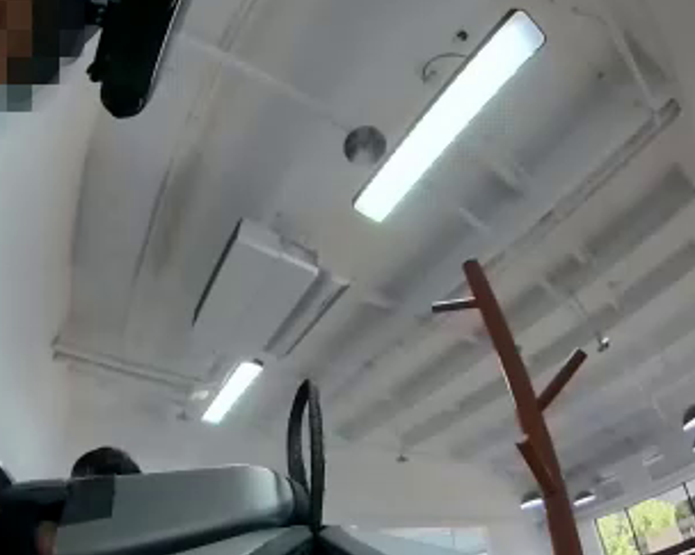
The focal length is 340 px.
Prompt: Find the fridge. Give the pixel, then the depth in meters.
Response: Not in view

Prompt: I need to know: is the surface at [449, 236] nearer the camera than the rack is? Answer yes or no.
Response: No

